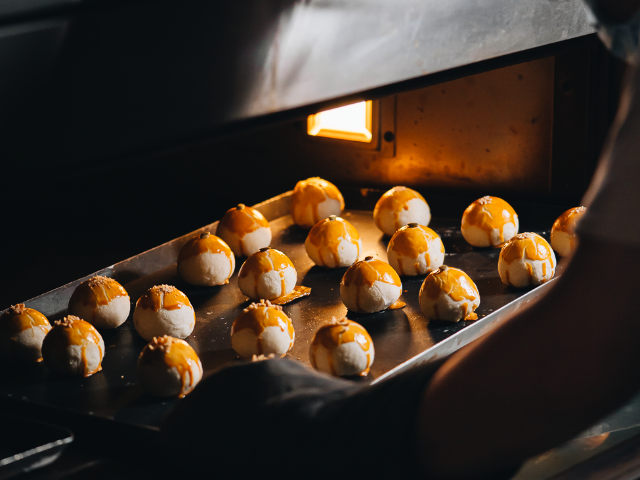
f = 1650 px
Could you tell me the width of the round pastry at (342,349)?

6 cm

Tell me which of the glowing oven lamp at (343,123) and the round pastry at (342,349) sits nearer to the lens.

the round pastry

